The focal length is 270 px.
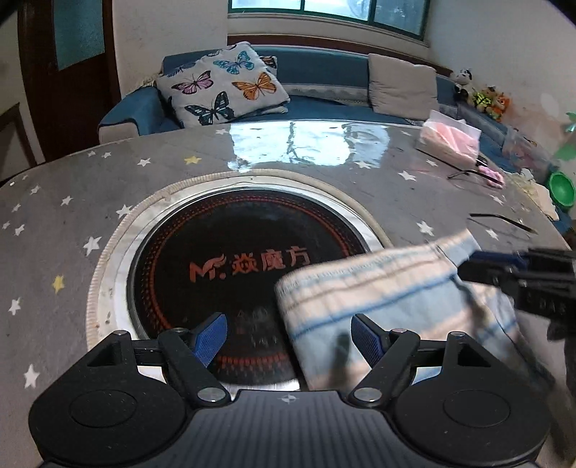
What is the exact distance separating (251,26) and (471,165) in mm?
2212

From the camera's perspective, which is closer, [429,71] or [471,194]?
[471,194]

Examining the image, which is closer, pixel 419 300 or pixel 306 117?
pixel 419 300

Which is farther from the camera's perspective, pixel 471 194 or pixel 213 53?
pixel 213 53

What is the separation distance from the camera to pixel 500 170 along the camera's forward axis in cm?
46.8

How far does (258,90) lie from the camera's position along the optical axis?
4.075 feet

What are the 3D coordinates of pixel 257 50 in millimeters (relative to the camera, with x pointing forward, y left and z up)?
(1330, 203, 1278)

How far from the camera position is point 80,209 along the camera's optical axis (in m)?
0.28

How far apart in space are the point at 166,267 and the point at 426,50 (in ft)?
10.47

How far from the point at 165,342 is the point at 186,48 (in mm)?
1964

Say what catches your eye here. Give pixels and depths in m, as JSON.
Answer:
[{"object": "black hotplate", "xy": [230, 259], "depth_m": 0.251}]

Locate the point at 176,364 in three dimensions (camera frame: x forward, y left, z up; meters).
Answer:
(0.075, 0.036, -0.036)

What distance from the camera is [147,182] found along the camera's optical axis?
1.065ft

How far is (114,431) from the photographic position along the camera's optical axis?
3.9 centimetres

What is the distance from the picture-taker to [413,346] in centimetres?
8.9

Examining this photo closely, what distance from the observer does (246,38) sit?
5.048 feet

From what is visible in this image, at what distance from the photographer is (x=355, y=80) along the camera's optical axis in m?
1.57

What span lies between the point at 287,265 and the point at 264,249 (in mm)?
29
